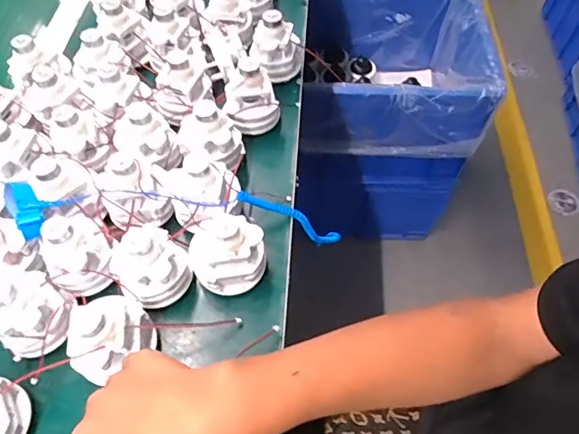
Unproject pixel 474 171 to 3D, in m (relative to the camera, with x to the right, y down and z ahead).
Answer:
(0.564, -0.139, 1.396)

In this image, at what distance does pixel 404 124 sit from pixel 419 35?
452 mm

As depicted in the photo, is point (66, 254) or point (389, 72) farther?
point (389, 72)

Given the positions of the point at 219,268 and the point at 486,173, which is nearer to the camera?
the point at 219,268

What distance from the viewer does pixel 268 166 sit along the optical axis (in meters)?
0.548

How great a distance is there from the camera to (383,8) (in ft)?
3.886

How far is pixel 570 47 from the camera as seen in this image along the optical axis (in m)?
1.941

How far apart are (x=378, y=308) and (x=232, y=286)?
3.905 feet

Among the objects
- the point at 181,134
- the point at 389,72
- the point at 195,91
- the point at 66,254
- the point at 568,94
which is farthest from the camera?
the point at 568,94

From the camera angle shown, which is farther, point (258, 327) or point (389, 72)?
point (389, 72)

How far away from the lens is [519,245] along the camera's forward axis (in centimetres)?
143.2

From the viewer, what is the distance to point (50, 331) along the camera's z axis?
40.4 cm

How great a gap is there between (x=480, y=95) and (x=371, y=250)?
0.625 metres

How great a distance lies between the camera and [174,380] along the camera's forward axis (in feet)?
0.946

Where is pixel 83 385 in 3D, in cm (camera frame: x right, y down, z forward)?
(-18.4, 15.0, 40.6)

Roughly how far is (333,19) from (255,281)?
92.9 centimetres

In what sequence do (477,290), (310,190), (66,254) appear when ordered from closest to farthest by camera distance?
1. (66,254)
2. (310,190)
3. (477,290)

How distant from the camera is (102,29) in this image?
1.913 feet

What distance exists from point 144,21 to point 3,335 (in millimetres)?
422

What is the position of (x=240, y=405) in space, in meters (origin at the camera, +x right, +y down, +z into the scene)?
(-0.029, 0.114, 0.275)

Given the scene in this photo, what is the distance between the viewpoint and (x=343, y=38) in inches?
48.74

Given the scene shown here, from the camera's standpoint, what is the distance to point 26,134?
49.0cm

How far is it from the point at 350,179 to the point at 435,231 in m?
0.455
